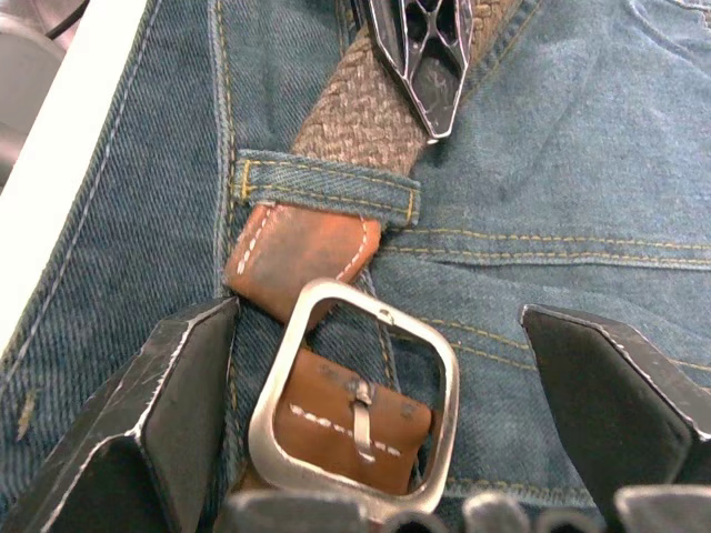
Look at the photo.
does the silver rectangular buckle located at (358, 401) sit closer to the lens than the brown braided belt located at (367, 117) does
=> Yes
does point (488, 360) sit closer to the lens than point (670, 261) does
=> Yes
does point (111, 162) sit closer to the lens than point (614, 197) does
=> Yes
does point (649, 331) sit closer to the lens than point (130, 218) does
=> No
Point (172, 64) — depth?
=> 0.120 m
